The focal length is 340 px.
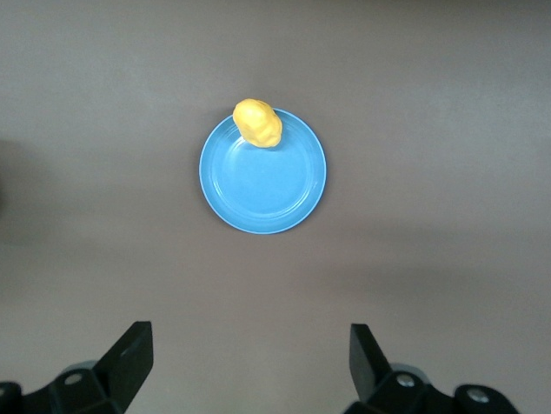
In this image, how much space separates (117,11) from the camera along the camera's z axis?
51.2cm

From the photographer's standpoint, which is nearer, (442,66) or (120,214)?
(442,66)

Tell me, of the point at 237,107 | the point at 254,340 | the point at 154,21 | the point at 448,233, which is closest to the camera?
the point at 237,107

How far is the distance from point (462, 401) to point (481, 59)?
57.4 cm

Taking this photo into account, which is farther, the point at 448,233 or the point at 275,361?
the point at 275,361

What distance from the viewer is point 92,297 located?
0.590 metres

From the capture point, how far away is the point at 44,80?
530 millimetres

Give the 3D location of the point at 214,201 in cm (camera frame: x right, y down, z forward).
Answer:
(-9.9, -0.9, 54.4)

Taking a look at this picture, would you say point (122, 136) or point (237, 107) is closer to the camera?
point (237, 107)

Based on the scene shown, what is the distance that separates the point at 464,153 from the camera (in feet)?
1.768

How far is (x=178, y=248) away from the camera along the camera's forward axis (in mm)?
572

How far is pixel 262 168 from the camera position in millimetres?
543

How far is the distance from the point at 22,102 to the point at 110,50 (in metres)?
0.168

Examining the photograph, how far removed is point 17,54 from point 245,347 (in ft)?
1.988

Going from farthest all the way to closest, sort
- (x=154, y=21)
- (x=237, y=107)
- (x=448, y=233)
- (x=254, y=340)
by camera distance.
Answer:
1. (x=254, y=340)
2. (x=448, y=233)
3. (x=154, y=21)
4. (x=237, y=107)

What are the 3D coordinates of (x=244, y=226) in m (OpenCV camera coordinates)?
(-0.050, 0.032, 0.551)

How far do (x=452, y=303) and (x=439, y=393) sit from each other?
1.796 feet

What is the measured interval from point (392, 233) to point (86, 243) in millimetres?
520

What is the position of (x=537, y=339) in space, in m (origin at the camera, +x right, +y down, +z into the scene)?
(0.461, 0.233, 0.583)

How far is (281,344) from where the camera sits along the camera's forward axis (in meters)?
0.597

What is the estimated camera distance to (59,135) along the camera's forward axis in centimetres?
54.4

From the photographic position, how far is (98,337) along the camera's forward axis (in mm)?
602

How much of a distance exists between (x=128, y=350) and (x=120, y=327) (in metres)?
0.548
